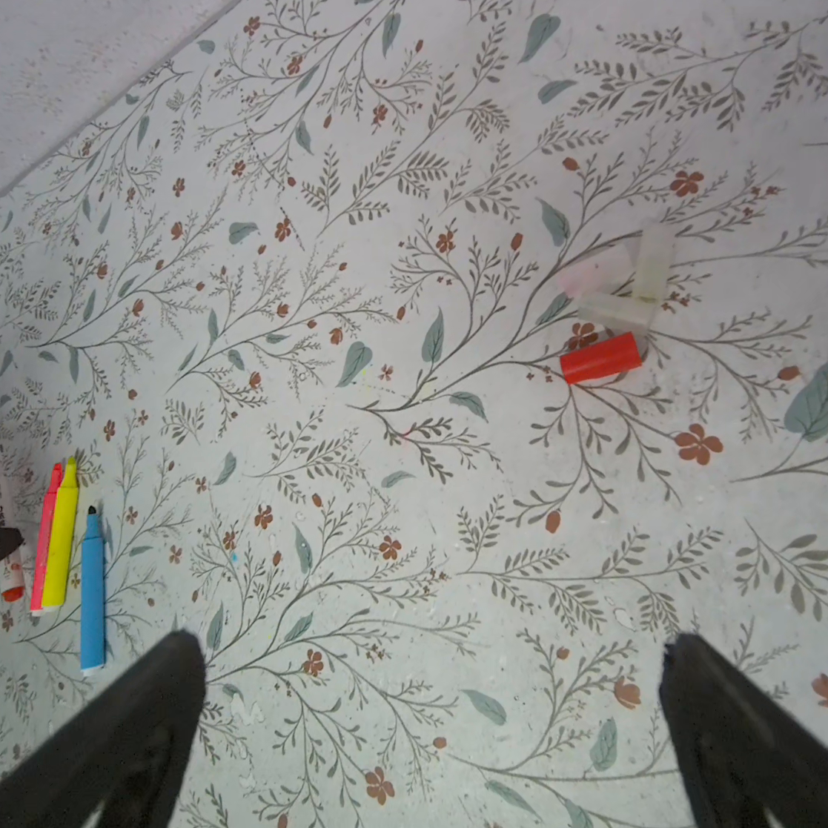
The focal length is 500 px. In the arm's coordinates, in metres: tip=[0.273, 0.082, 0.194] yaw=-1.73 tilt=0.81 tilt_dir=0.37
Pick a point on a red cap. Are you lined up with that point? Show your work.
Red cap: pixel (605, 359)
Spot straight below the gripper: (596, 555)
Offset right in the picture ≈ 0.014 m
Offset up in the picture ≈ 0.091 m
Picture right, in the arm's axes = (cos(yaw), sin(yaw)) = (cos(-1.73), sin(-1.73)) = (-0.159, -0.987)
Picture up, in the arm's axes = (-sin(yaw), cos(yaw)) = (0.987, -0.159)
Move = offset right * picture right + offset up * picture up = 0.014 * (-0.159, -0.987) + 0.091 * (0.987, -0.159) = (0.088, -0.028) m
Target = tip + move = (0.273, 0.082) + (0.088, -0.028) = (0.361, 0.054) m
Length of the move = sqrt(0.088^2 + (-0.028)^2) = 0.092 m
Lined up (within 0.02 m)? 0.092 >= 0.02, so no
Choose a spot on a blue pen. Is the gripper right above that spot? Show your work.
Blue pen: pixel (91, 553)
Spot straight below the gripper: (596, 555)
Offset right in the picture ≈ -0.404 m
Offset up in the picture ≈ -0.016 m
Picture right, in the arm's axes = (cos(yaw), sin(yaw)) = (cos(-1.73), sin(-1.73)) = (-0.159, -0.987)
Picture up, in the arm's axes = (-sin(yaw), cos(yaw)) = (0.987, -0.159)
Move = offset right * picture right + offset up * picture up = -0.404 * (-0.159, -0.987) + (-0.016) * (0.987, -0.159) = (0.048, 0.401) m
Target = tip + move = (0.273, 0.082) + (0.048, 0.401) = (0.321, 0.483) m
Length of the move = sqrt(0.048^2 + 0.401^2) = 0.404 m
Lined up (within 0.02 m)? 0.404 >= 0.02, so no
